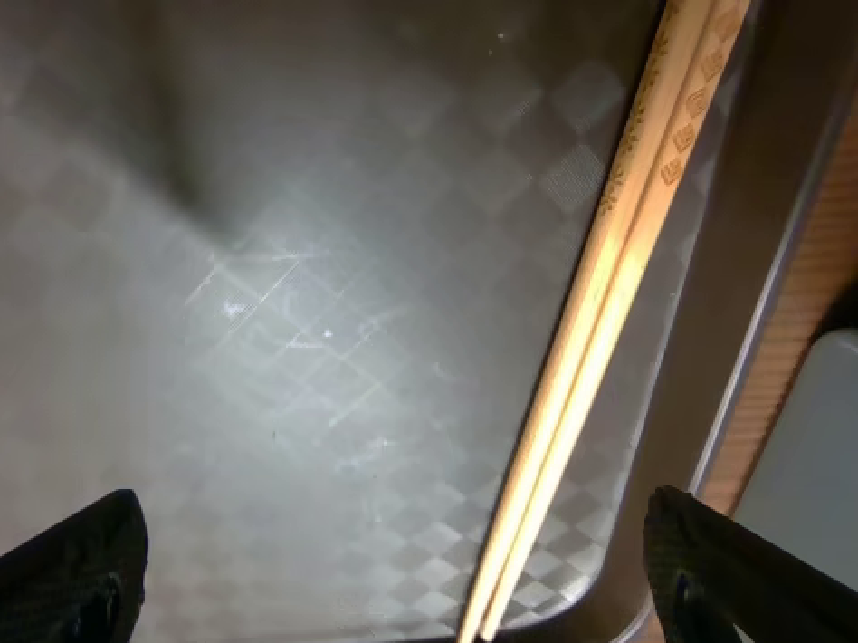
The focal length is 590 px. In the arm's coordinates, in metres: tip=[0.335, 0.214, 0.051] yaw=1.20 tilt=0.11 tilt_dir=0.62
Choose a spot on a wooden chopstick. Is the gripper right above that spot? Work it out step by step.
Wooden chopstick: pixel (719, 35)
Going straight down, the gripper lands at: (359, 347)
Gap right in the picture ≈ 0.071 m
Gap up in the picture ≈ 0.072 m
Picture right, in the arm's axes = (cos(yaw), sin(yaw)) = (cos(1.20), sin(1.20)) = (0.362, 0.932)
Picture up, in the arm's axes = (-sin(yaw), cos(yaw)) = (-0.932, 0.362)
Move = gap right · picture right + gap up · picture up = 0.071 · (0.362, 0.932) + 0.072 · (-0.932, 0.362) = (-0.041, 0.092) m
New position = tip + move = (0.335, 0.214) + (-0.041, 0.092) = (0.294, 0.306) m
Distance to move = √((-0.041)² + 0.092²) = 0.101 m
Lined up (within 0.02 m)? 0.101 ≥ 0.02, so no
